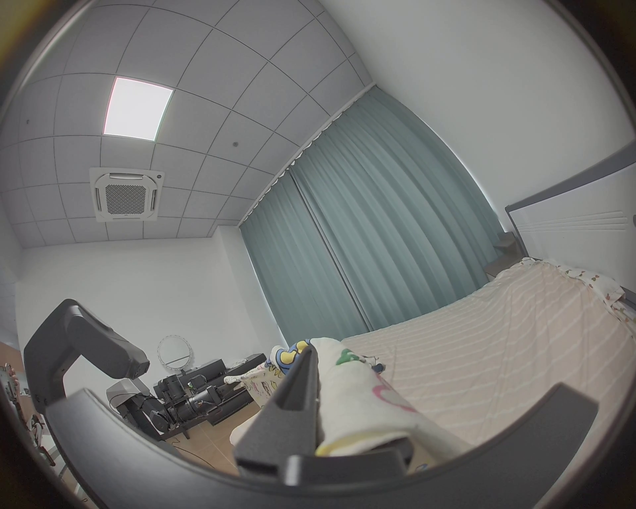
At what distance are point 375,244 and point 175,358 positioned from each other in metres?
3.022

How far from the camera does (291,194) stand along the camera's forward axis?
7.961 feet

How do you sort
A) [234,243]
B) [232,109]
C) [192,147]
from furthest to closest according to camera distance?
[234,243], [192,147], [232,109]

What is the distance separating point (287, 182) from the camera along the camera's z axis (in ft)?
8.125

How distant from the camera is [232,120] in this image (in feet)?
4.580

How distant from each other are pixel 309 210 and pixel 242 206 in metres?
1.358

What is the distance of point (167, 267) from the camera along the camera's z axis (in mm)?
2241

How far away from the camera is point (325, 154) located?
81.15 inches

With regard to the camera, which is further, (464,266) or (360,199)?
(360,199)

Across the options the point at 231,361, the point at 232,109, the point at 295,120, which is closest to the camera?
the point at 232,109

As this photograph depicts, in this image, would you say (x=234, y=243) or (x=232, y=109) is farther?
(x=234, y=243)

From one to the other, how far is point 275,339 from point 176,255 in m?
2.241

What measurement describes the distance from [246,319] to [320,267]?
1528 millimetres

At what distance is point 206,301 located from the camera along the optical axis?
247.7 centimetres

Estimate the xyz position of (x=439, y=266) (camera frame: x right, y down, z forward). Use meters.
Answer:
(1.182, 0.114, 1.449)

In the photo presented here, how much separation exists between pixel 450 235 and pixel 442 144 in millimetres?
922

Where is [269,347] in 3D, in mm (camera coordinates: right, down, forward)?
(-761, 1456, 2451)

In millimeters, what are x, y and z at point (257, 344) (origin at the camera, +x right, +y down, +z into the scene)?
(-967, 1434, 2465)

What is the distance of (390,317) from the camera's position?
175.6cm

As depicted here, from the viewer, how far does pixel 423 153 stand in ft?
4.663

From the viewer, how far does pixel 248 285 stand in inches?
110.79

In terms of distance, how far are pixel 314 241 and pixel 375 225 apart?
2.720 ft

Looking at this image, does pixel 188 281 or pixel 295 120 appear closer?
pixel 295 120
